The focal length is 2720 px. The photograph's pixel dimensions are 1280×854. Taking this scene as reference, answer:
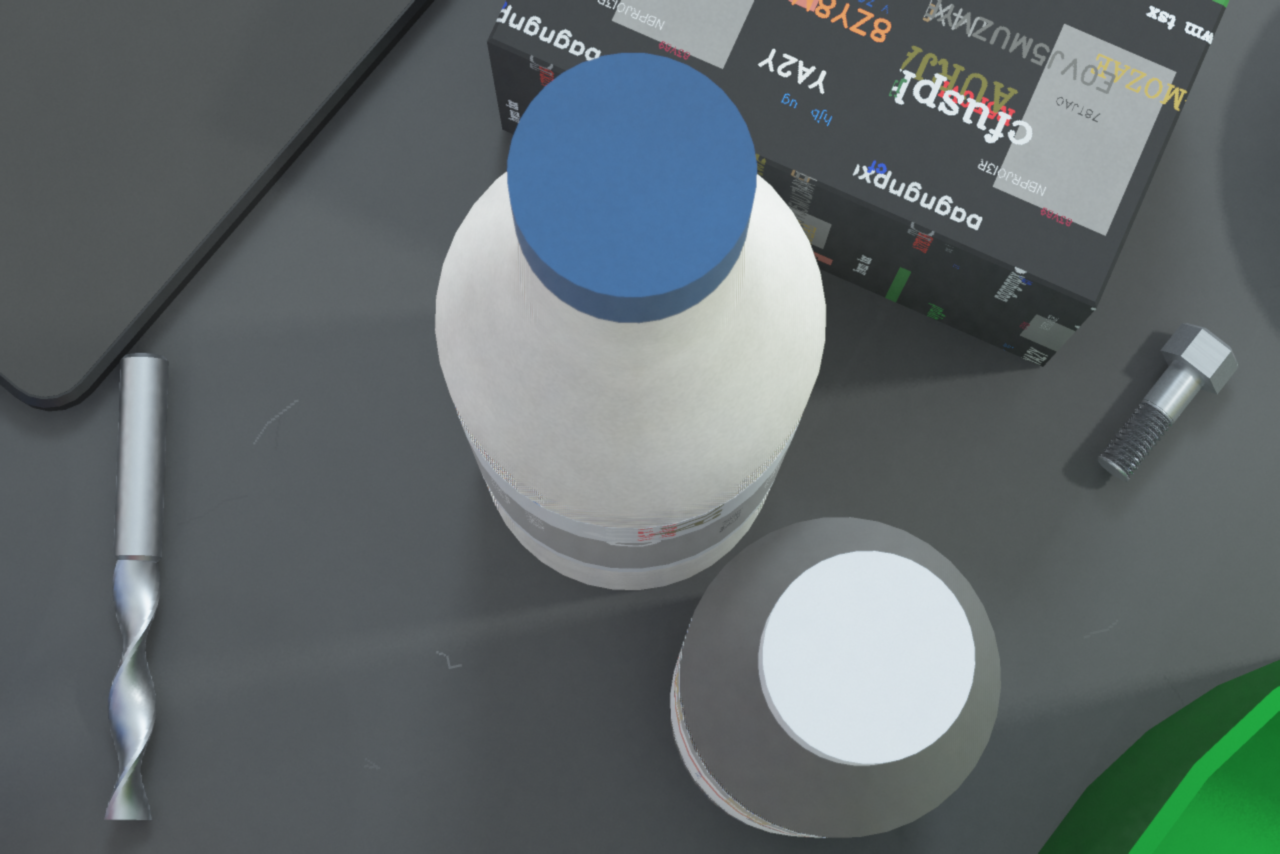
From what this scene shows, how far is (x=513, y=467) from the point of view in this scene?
41.2cm

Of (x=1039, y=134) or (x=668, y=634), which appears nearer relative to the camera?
(x=1039, y=134)

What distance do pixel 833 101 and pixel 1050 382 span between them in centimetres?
9.2

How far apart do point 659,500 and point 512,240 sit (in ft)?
0.17

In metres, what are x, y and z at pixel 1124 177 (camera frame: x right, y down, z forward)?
(0.088, -0.045, 0.495)

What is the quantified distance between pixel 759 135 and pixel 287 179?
0.377ft

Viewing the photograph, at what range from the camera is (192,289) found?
558 millimetres

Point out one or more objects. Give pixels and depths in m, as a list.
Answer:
- bottle [835,681]: 0.384 m

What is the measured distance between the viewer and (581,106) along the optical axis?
0.33m

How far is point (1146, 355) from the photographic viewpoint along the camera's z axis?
1.828 feet

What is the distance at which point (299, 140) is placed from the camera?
555 mm

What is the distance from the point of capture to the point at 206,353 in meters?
0.56

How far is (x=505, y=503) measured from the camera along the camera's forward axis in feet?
1.59

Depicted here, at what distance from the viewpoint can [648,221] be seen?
1.065ft

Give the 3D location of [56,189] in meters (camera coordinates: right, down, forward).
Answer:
(-0.119, -0.048, 0.553)

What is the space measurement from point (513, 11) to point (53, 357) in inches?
4.85

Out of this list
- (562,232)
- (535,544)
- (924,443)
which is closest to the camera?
(562,232)
